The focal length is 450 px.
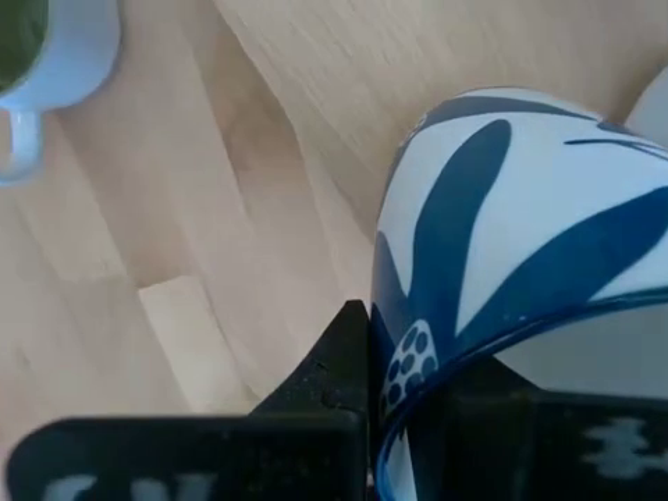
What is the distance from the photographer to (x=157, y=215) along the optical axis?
30.4 cm

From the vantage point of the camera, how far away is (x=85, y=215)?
0.976ft

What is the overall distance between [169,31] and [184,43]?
0.011m

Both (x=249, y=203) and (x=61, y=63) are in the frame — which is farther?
(x=249, y=203)

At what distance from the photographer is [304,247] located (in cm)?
32.6

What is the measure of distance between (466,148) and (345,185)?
0.220 m

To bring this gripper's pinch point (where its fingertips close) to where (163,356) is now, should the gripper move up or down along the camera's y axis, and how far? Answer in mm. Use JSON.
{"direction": "down", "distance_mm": 61}

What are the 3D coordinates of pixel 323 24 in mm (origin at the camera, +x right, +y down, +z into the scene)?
(-7, -142, 283)

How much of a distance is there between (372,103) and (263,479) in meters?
0.292

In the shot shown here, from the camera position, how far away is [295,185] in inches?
12.28

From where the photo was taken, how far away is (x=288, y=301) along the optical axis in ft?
1.107

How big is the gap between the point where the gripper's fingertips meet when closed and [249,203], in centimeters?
21.9

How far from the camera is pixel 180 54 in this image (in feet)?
0.908

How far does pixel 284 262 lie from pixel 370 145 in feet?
0.337

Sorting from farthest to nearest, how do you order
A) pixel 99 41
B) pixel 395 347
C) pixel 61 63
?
pixel 99 41 > pixel 61 63 > pixel 395 347

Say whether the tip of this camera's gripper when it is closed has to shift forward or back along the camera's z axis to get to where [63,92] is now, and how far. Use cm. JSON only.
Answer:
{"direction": "forward", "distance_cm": 12.2}

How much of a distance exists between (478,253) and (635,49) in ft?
1.102

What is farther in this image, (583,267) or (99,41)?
(99,41)

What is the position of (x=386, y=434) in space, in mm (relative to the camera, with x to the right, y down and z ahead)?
(9, 31, 75)

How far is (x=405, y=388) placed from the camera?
2.82 inches

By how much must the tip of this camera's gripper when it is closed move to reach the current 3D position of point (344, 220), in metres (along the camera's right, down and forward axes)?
(-0.002, -0.040, 0.215)

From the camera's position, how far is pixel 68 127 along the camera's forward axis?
28.0 centimetres

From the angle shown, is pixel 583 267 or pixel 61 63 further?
pixel 61 63

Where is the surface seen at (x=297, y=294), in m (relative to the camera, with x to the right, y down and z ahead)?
(-0.027, 0.033, 0.336)

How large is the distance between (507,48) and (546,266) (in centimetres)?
28.6

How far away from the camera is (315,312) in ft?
1.126

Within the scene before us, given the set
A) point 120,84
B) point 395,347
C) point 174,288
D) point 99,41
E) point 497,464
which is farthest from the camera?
point 174,288
